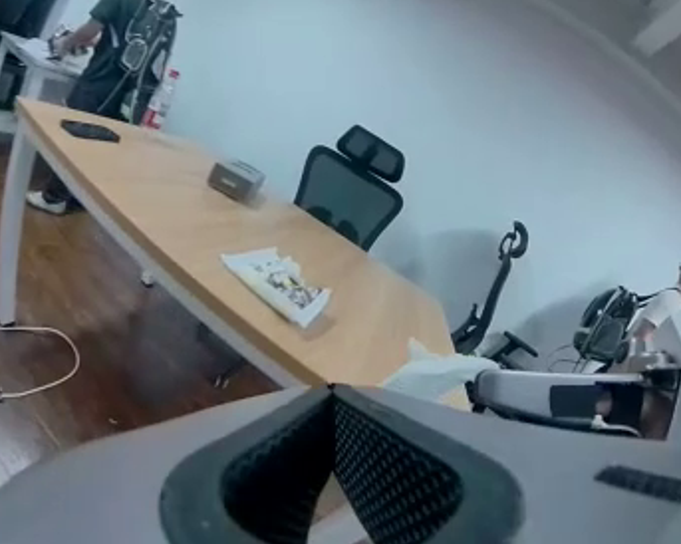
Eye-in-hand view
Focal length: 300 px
Prompt: Would you say the person at pixel (x=130, y=34) lies more than 7 feet from where the camera is?
1. No
2. Yes
Response: 1.

Prompt: Would you say the spot at pixel (x=197, y=336) lies more than 2 feet from where the camera is?
1. No
2. Yes
Response: 2.

Prompt: Would you say the spot at pixel (x=507, y=336) lies more than 11 feet from where the camera is?
1. No
2. Yes
Response: 1.

